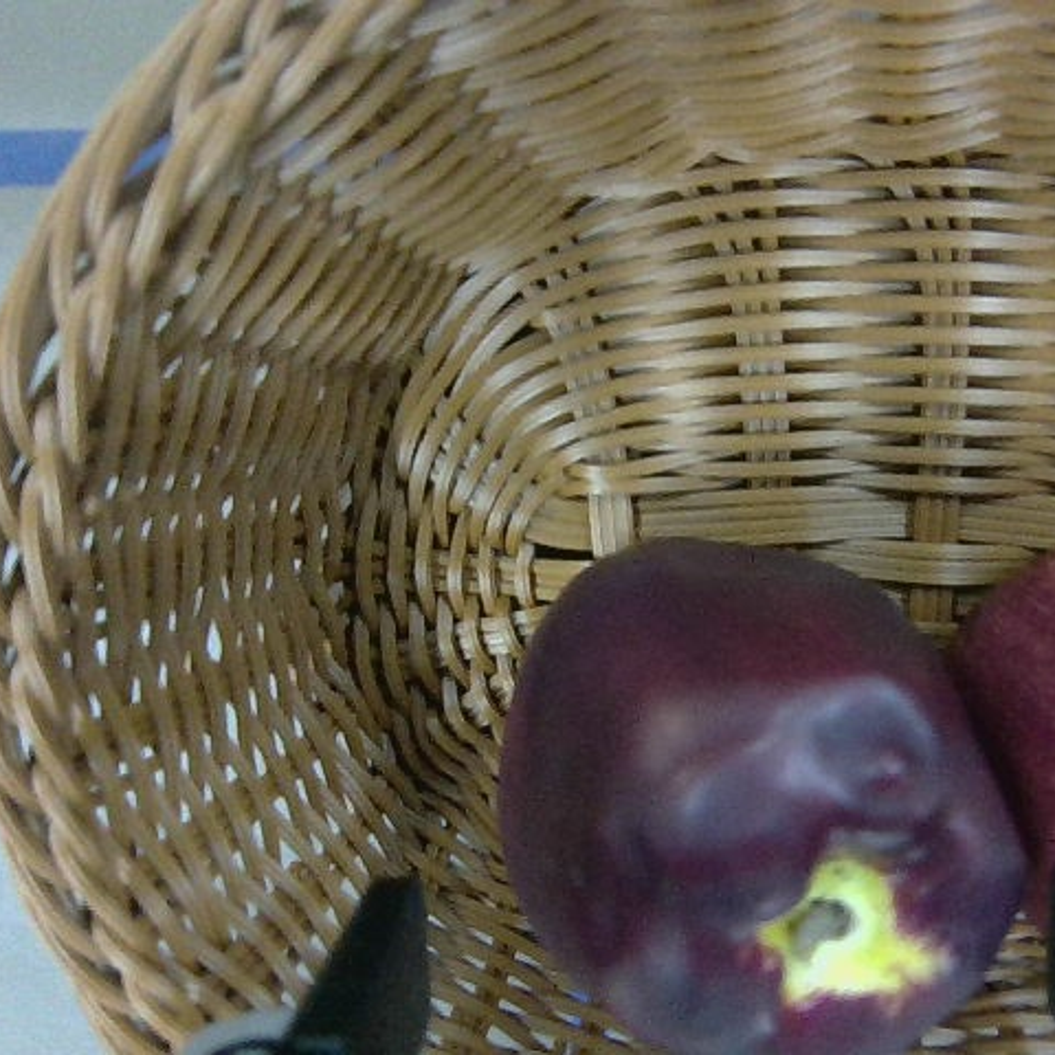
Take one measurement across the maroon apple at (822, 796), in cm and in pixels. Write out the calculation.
Real size ≈ 7.6 cm
Edge pixels: (500, 796), (998, 796)
Size in pixels = 998 − 500 = 498 px
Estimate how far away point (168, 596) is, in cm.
16.8
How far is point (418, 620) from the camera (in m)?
0.210
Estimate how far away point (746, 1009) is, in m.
0.141
